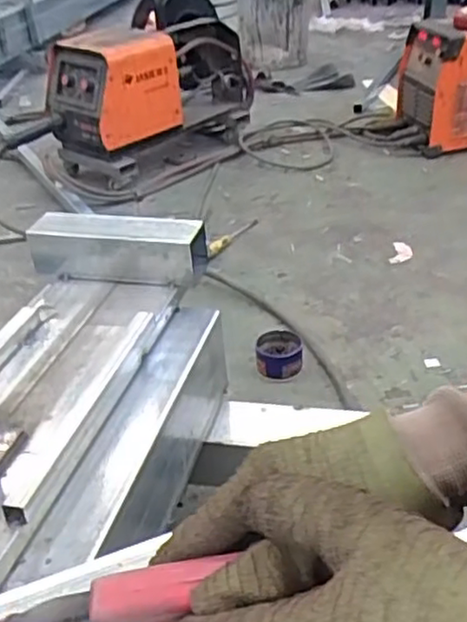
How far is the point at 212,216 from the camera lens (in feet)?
5.14

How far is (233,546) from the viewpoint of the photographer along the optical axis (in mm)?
329

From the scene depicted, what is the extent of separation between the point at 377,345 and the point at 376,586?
0.97 meters

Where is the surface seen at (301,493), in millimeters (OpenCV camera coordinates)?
(27, 73, 271)

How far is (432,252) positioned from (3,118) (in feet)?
4.07

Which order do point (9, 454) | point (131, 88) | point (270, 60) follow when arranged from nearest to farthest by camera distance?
point (9, 454), point (131, 88), point (270, 60)

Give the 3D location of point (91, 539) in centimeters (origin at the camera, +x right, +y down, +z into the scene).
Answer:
(-11.1, 17.9, 53.7)

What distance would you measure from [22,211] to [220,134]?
58.9cm

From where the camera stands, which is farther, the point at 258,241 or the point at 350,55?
the point at 350,55

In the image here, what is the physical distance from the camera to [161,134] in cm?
172.4

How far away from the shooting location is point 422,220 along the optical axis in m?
1.53

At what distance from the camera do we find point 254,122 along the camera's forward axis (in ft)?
6.47

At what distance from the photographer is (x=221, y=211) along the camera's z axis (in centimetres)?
157.1

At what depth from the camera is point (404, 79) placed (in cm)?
185.4

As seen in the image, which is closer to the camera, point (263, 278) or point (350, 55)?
point (263, 278)

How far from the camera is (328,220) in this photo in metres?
1.56

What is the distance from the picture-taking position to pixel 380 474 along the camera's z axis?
0.29 m

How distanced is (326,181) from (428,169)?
26.6 cm

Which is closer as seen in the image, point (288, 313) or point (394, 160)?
point (288, 313)

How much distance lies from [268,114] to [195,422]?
1432 mm

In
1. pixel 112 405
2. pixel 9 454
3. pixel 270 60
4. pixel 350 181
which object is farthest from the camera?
pixel 270 60

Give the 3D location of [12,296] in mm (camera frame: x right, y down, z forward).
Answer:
(-417, -26, 1343)

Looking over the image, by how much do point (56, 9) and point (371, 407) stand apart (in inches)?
77.28
